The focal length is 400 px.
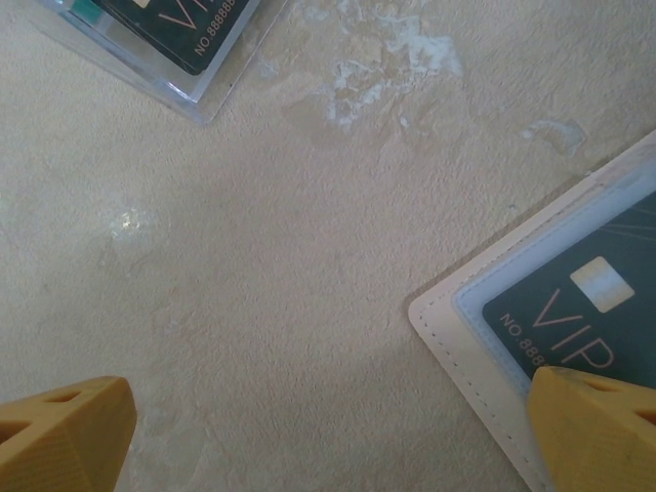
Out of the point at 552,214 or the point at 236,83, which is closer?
the point at 552,214

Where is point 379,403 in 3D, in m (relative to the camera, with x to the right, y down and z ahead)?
(0.015, 0.043, 0.108)

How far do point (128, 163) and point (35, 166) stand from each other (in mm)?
44

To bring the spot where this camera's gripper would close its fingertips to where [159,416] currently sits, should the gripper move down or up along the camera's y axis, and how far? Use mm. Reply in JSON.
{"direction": "down", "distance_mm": 20}

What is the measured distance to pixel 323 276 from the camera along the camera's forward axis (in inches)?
4.62

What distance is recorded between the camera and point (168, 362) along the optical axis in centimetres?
12.7

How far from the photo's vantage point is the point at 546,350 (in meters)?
0.10

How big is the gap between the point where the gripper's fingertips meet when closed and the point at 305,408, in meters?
0.02

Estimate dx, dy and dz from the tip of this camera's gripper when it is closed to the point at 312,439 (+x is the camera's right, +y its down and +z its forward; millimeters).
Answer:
(-4, 21, 18)

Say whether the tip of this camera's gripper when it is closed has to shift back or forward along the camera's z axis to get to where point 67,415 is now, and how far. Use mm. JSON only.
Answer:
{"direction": "back", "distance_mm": 21}

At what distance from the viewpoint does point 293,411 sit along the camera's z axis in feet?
0.37

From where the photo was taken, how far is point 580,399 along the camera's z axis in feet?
0.25

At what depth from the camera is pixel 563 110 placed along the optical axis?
4.19 inches

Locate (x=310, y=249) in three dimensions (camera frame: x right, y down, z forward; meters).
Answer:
(-0.004, 0.002, 0.120)

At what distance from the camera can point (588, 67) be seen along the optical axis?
106 mm

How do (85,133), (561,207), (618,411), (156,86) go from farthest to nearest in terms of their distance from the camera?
(85,133) > (156,86) > (561,207) > (618,411)

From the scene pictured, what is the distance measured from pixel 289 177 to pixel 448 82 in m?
0.06

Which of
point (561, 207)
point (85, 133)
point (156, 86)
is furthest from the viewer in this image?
point (85, 133)

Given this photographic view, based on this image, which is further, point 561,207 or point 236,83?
point 236,83

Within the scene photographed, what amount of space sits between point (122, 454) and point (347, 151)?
0.10 metres

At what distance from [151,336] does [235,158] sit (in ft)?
0.21

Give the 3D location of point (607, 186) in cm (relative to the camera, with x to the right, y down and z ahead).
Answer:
(7.2, -1.5, 10.0)

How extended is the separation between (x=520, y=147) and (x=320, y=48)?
0.225ft

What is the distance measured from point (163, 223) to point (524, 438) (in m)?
0.12

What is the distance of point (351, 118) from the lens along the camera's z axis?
122mm

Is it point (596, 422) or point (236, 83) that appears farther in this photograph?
point (236, 83)

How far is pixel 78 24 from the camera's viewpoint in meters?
0.10
